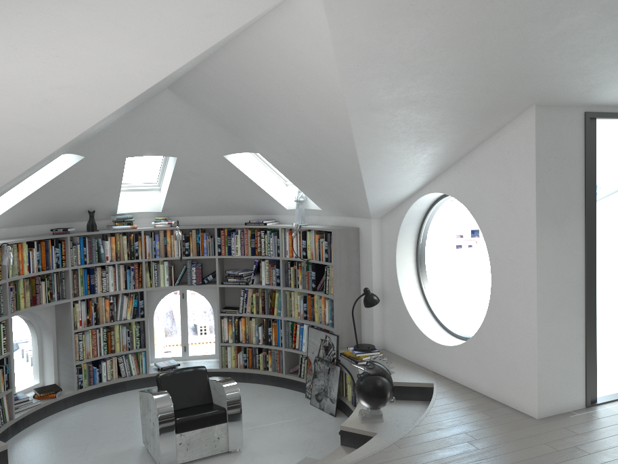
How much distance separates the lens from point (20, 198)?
6212 mm

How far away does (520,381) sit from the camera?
4.95 meters

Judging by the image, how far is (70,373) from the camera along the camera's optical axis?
7.19 m

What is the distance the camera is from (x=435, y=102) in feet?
13.9

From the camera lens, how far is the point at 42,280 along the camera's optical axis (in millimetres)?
6876

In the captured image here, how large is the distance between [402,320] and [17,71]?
4.63m

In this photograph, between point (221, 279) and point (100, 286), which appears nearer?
point (100, 286)

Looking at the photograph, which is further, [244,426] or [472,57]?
[244,426]

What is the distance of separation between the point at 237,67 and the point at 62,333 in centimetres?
450

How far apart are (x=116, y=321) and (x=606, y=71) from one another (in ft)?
19.8

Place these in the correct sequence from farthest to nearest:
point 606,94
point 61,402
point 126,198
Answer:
point 126,198, point 61,402, point 606,94

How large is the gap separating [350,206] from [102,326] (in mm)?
3537

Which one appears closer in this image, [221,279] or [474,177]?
[474,177]

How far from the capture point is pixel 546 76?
13.8 feet

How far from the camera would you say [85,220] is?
24.7ft

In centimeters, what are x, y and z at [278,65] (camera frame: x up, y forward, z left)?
(111, 395, 20)

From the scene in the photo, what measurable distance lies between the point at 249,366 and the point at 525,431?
4096 mm

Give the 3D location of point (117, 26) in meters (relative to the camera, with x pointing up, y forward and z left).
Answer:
(0.98, 2.81, 0.91)

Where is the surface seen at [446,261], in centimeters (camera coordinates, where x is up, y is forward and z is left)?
(-116, 2373, -538)

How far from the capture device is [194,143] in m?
6.65

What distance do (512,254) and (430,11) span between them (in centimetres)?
242

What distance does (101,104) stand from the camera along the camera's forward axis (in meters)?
3.42

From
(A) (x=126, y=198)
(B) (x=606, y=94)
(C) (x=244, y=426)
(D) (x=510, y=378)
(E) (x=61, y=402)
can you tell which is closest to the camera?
(B) (x=606, y=94)
